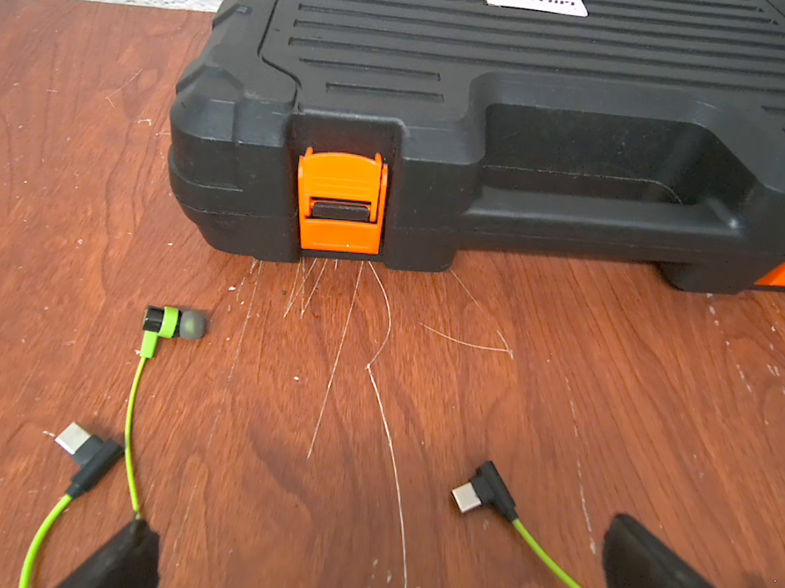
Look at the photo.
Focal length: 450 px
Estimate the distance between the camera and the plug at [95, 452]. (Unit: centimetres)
15.4
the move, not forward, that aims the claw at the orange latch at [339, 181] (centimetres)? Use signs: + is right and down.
(-1.8, -4.5)
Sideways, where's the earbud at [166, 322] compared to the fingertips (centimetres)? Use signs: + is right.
-8.8
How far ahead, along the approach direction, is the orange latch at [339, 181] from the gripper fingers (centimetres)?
11.0
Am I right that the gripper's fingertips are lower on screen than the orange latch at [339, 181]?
yes
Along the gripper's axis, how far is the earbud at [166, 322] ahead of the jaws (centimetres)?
9.3
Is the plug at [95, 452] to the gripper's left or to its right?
left
